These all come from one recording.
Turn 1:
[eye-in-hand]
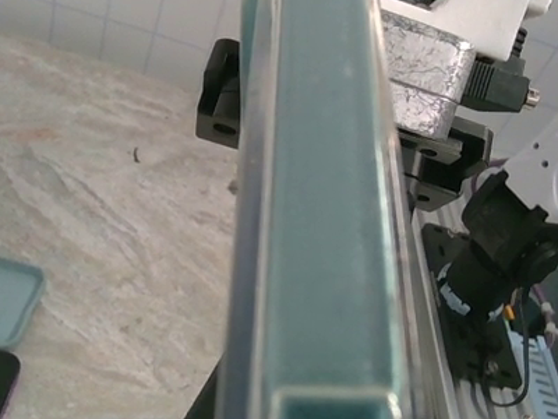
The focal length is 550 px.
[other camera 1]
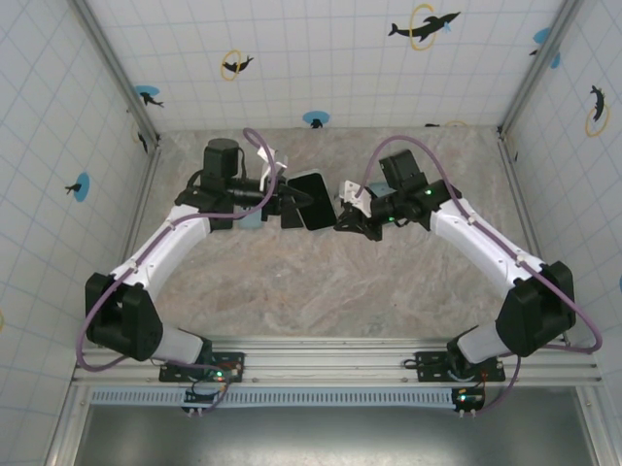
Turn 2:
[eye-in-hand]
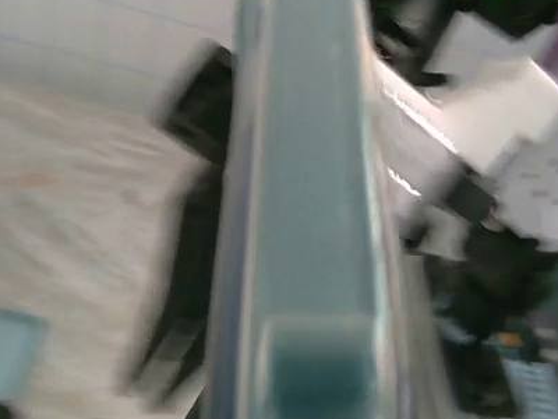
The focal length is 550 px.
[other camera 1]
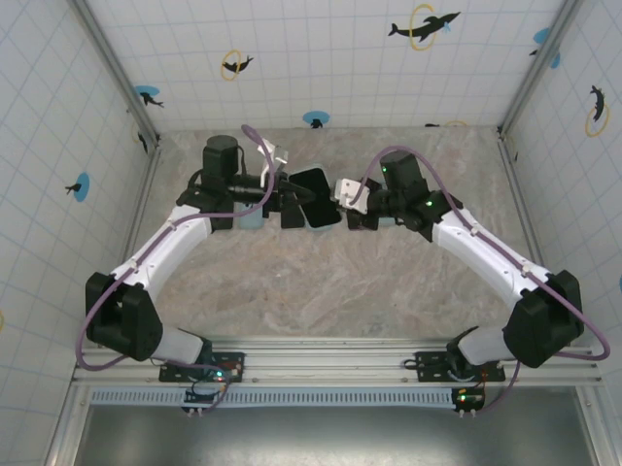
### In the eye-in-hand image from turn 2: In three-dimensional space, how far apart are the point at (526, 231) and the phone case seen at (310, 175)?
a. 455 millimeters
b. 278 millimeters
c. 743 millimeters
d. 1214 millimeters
a.

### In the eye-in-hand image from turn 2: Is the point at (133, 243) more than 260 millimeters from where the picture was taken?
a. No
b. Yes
b.

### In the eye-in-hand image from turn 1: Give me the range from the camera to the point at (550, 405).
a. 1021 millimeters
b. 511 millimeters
b.

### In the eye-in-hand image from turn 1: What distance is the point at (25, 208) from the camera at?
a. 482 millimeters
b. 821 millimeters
a.

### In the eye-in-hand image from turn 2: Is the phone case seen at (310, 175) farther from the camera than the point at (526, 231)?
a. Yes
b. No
b.

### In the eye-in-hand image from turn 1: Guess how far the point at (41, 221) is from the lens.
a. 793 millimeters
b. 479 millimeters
b.

